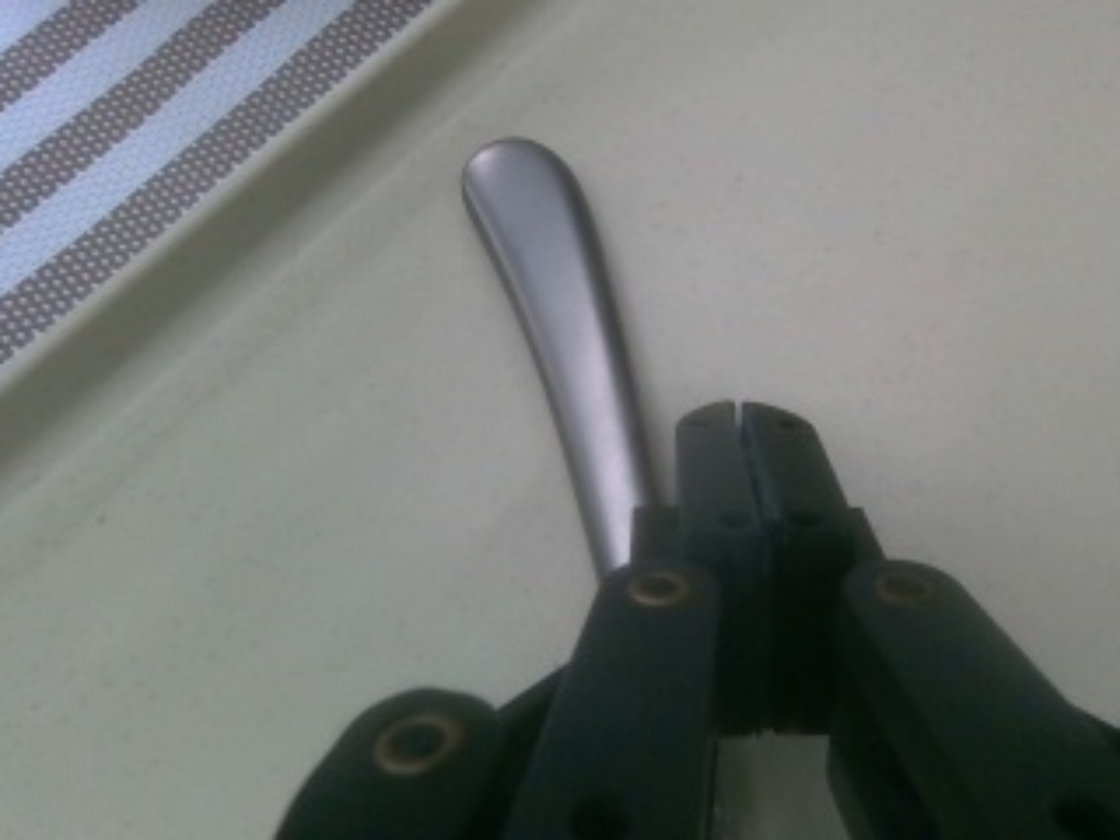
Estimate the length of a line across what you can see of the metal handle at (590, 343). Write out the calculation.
Real size ≈ 1.4 cm
Endpoints: (536, 363), (622, 332)
Size in pixels = √((622 - 536)² + (363 - 332)²) = 91 px
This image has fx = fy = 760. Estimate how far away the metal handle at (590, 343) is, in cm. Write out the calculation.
Depth = focal length × real size / size in pixels = 760 × 1.4 / 91 = 11.7 cm
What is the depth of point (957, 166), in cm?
13.1
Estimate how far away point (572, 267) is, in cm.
12.4
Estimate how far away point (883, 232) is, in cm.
12.8
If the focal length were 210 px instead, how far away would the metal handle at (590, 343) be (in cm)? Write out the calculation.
Depth = focal length × real size / size in pixels = 210 × 1.4 / 91 = 3.2 cm
